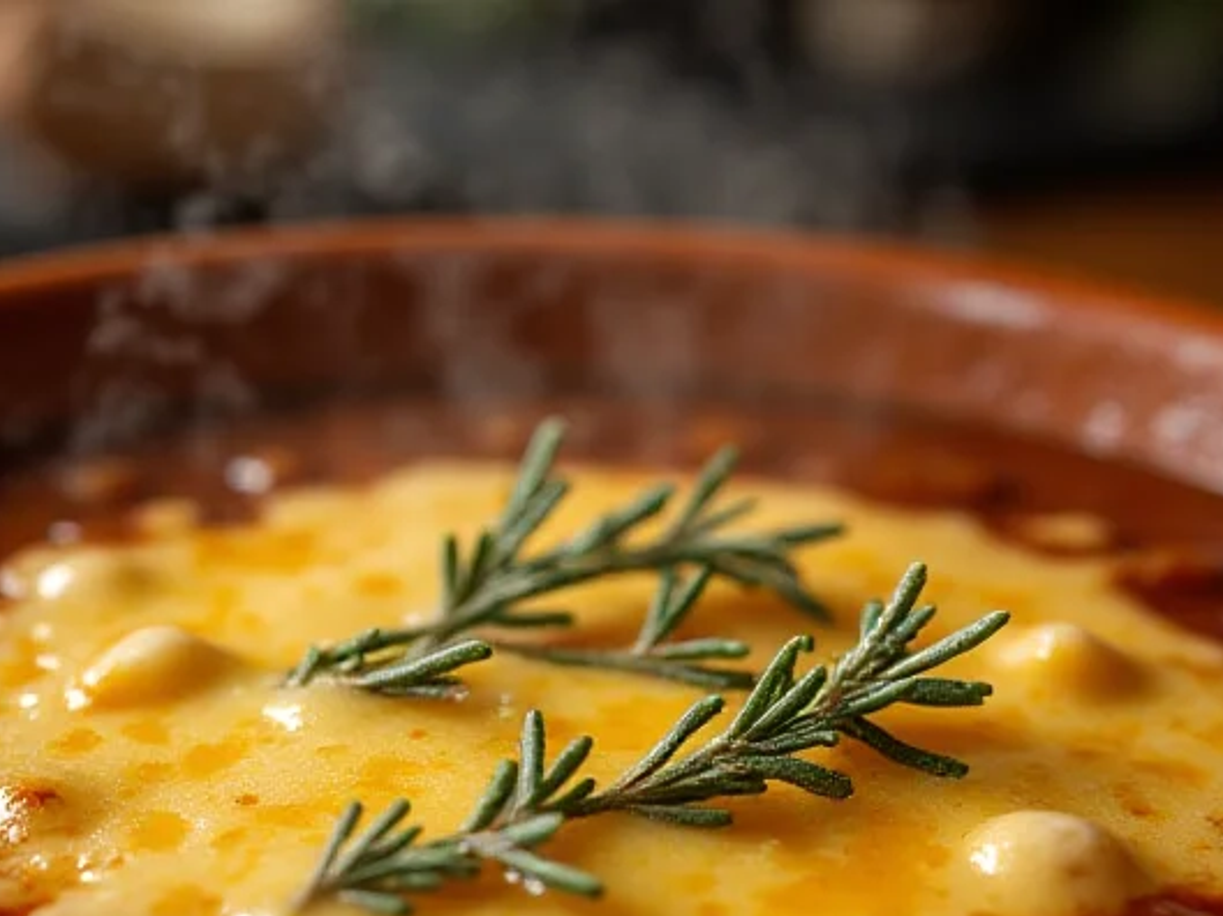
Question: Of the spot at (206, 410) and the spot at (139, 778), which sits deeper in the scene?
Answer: the spot at (206, 410)

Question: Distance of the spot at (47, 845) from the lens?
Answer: 278 mm

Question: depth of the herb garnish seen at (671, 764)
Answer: 287 mm

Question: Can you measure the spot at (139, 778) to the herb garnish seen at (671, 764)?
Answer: 47 mm

